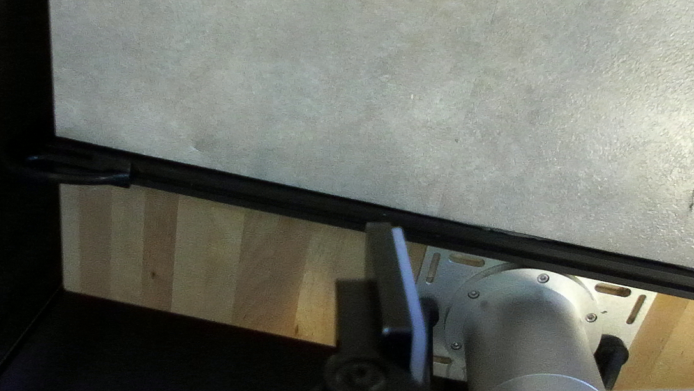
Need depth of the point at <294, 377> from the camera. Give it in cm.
90.7 centimeters
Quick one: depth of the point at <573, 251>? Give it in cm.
52.6 centimeters
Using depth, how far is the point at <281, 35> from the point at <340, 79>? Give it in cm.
5.1 centimeters
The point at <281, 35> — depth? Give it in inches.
18.5 inches
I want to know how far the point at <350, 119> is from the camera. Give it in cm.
49.4 centimeters
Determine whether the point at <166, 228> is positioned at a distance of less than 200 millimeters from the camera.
no
